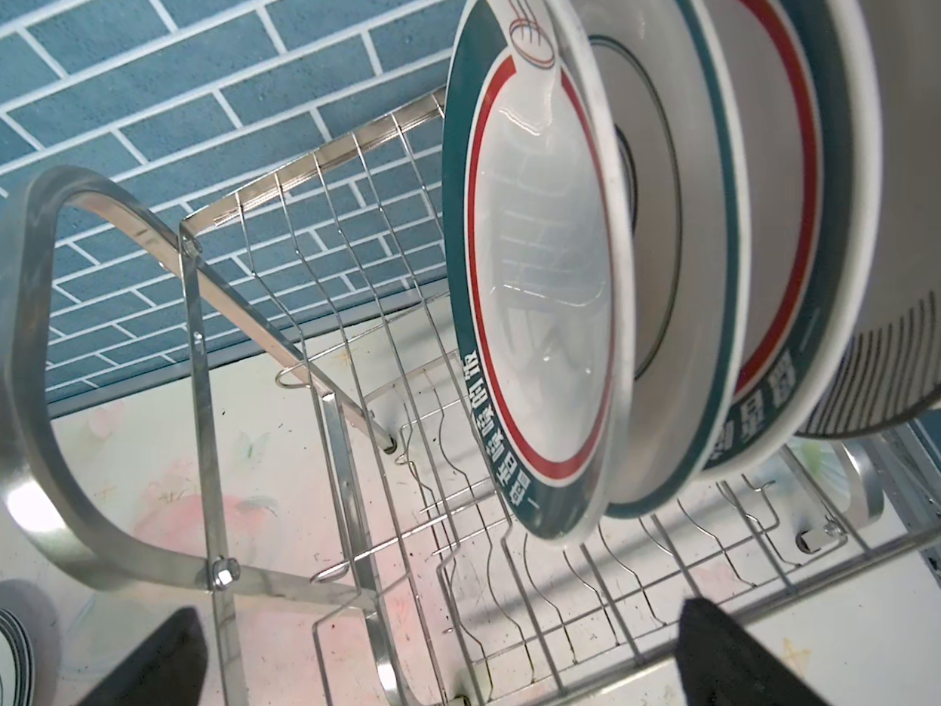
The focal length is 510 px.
The gripper's remaining advance to be level with the dish rack @ 27,366 is 6.4 centimetres.
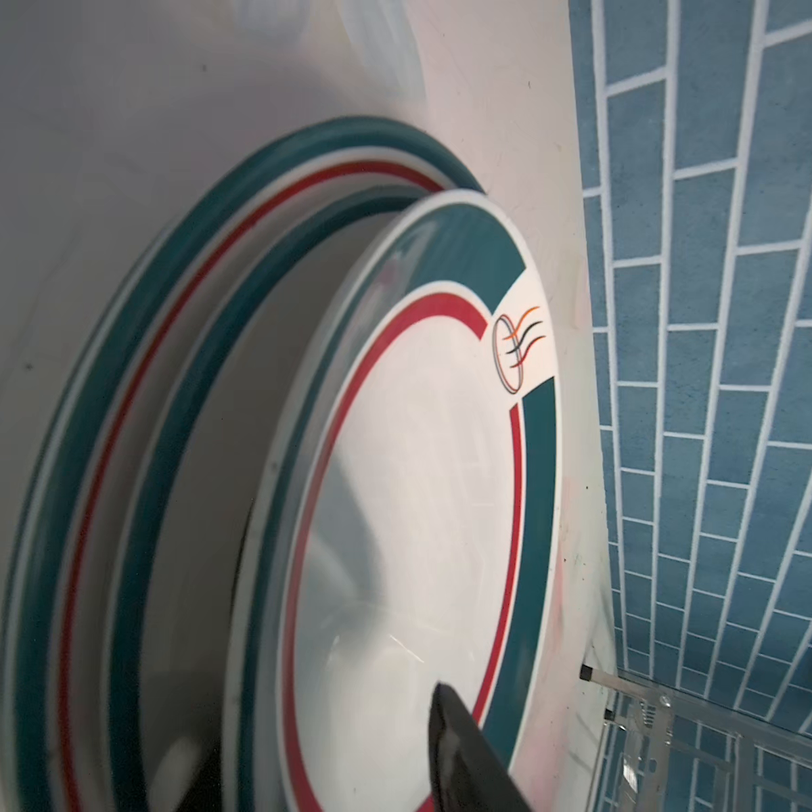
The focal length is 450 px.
The gripper's remaining advance to be level with the top plate @ 417,492 is 5.9 centimetres.
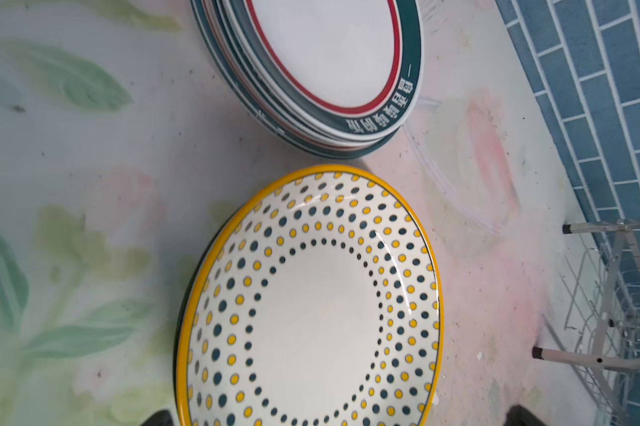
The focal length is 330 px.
The gripper's remaining advance to be level with the yellow-dotted plate @ 311,332 is 13.0 centimetres.
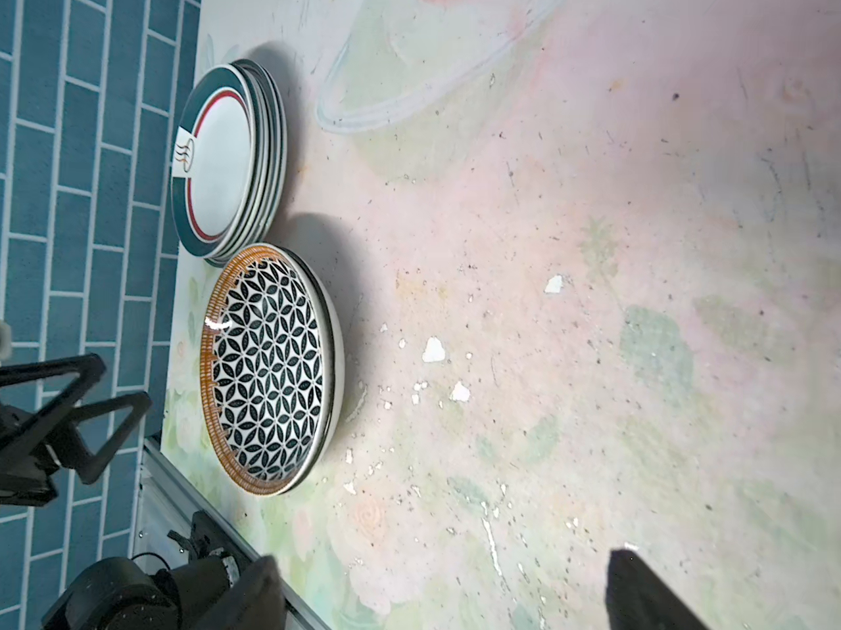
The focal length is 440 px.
The gripper's remaining advance to be level with the black lattice plate @ 268,367 is 30.4 centimetres.
